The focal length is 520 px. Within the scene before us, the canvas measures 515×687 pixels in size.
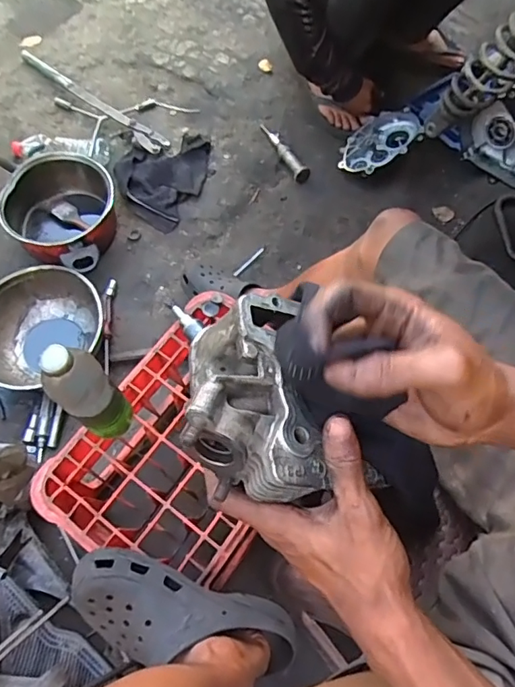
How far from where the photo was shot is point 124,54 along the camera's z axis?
4.634 feet

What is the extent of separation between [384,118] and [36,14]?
1.116 m

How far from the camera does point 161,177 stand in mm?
1215

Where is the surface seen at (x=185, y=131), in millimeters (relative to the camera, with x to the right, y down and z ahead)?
(-185, -542, 1319)

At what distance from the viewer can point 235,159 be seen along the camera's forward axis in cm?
125.0

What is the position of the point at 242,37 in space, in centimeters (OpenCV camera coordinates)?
(-4.2, -85.6, 144.4)

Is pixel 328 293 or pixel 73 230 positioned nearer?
pixel 328 293

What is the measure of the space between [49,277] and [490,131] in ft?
2.763

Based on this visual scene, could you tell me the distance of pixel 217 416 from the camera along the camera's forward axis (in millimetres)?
276

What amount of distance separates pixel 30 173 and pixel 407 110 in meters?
0.866

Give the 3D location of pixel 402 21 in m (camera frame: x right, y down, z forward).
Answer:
(0.341, -0.760, 1.217)

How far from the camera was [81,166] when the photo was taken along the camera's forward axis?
3.791 feet

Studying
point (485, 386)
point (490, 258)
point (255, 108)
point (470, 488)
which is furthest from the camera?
point (255, 108)

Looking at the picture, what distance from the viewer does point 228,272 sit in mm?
1091

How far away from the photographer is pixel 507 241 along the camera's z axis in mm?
1127

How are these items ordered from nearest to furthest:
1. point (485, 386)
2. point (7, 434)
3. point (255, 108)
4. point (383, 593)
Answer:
point (485, 386)
point (383, 593)
point (7, 434)
point (255, 108)

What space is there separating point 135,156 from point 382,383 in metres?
1.163

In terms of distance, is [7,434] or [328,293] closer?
[328,293]

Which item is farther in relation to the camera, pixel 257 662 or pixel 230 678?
pixel 257 662

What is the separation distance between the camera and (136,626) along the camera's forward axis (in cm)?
58.3

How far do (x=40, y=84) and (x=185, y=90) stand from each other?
39.0 centimetres

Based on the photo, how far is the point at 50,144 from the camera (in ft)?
4.020

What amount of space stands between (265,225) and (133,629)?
2.803 feet
